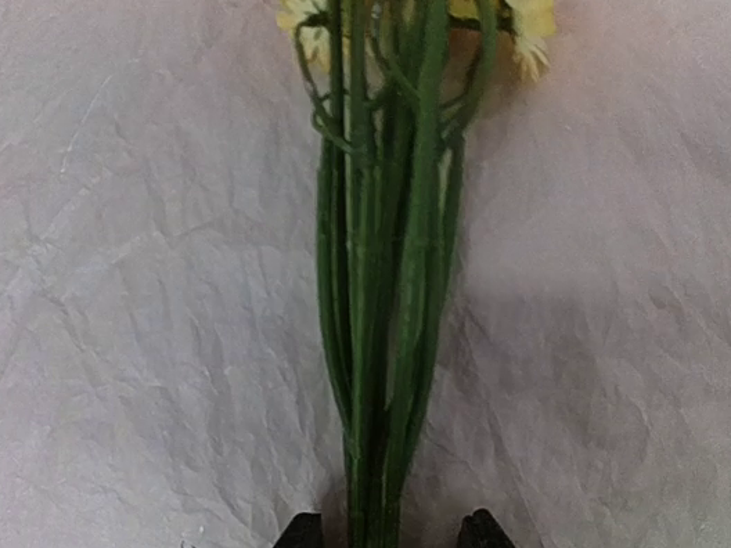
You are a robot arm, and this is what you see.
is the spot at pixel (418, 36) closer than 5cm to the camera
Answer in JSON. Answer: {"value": false}
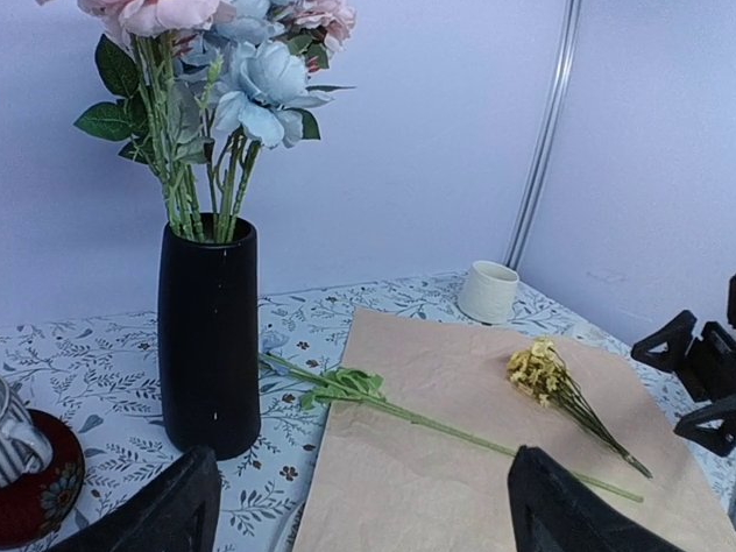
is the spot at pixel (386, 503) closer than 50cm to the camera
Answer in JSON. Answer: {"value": true}
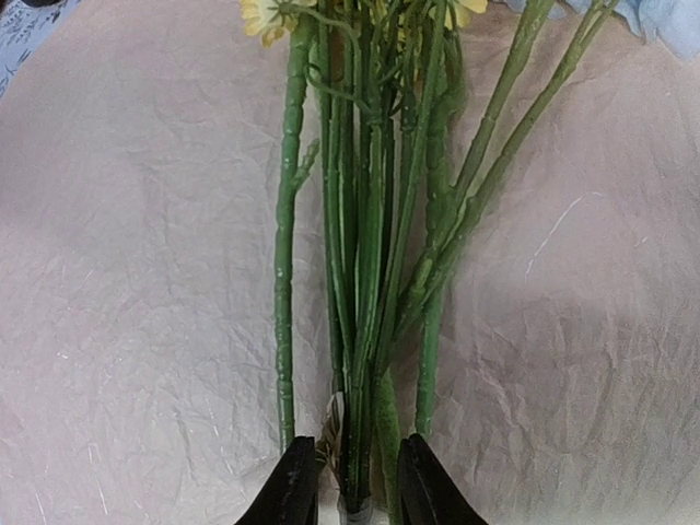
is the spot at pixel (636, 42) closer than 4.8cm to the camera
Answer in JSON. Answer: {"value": false}
